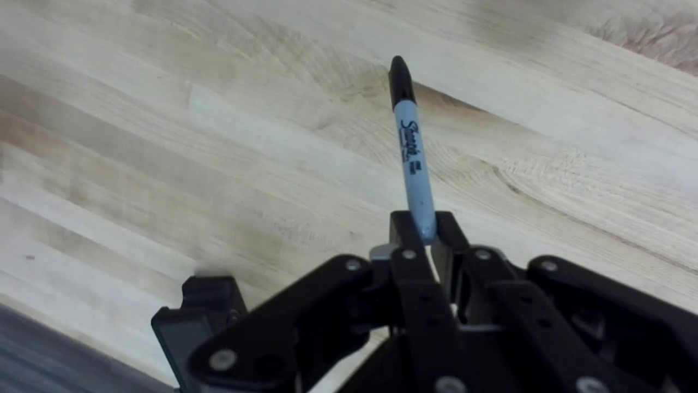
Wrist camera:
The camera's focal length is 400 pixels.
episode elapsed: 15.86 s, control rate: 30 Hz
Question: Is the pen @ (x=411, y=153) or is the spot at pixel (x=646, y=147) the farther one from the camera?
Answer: Looks like the spot at pixel (x=646, y=147).

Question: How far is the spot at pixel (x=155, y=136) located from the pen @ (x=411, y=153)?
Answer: Looks like 14.8 inches.

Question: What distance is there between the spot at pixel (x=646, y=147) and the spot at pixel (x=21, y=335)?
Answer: About 98.3 inches apart.

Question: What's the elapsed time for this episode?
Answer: 15.86 s

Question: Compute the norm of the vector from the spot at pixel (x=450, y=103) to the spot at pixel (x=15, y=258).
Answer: That's roughly 25.4 inches.

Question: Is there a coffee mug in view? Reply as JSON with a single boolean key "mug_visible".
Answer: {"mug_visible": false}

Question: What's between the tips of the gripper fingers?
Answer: The end of a Sharpie marker is between the fingertips.

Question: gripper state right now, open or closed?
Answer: The gripper looks closed or nearly closed.

